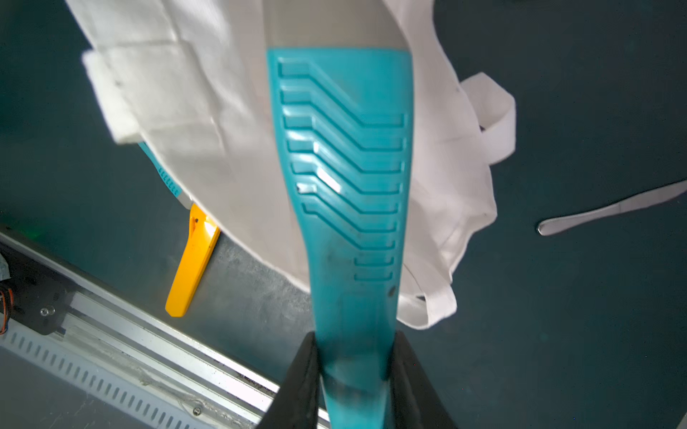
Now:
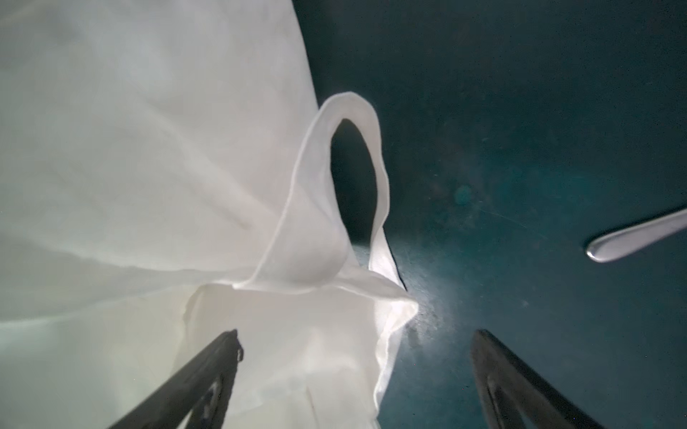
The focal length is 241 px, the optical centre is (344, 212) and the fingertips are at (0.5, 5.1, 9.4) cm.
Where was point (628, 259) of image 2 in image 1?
[558, 235]
